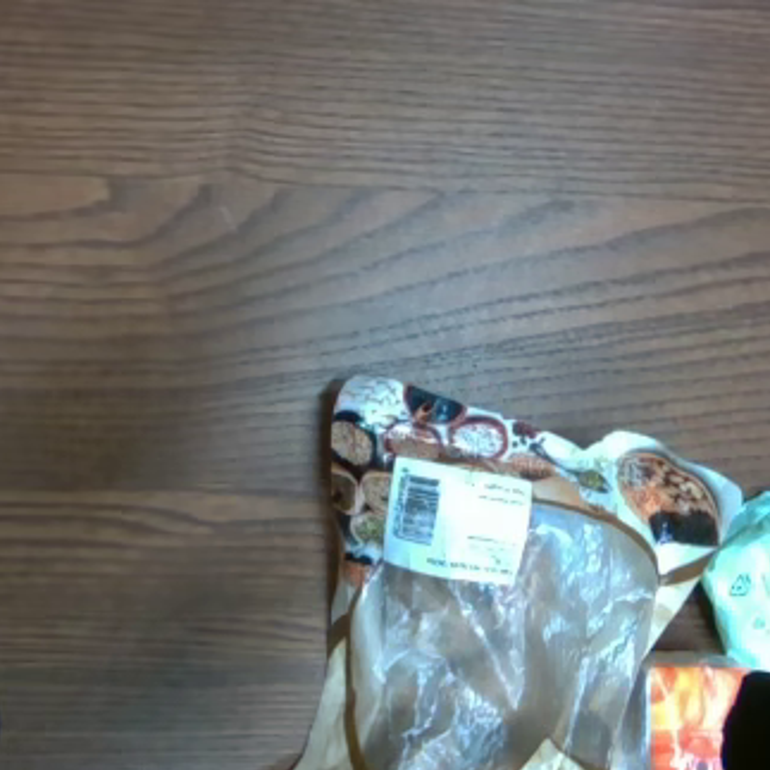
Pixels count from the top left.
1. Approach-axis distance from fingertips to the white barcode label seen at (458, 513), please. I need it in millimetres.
About 159 millimeters
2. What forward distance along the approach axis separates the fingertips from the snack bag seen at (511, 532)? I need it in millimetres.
About 156 millimeters
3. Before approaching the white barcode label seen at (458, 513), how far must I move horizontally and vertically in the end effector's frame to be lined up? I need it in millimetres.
Right: 37 millimeters, down: 72 millimeters
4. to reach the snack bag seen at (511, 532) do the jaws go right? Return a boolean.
True
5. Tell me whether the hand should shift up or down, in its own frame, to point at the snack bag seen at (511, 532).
Down
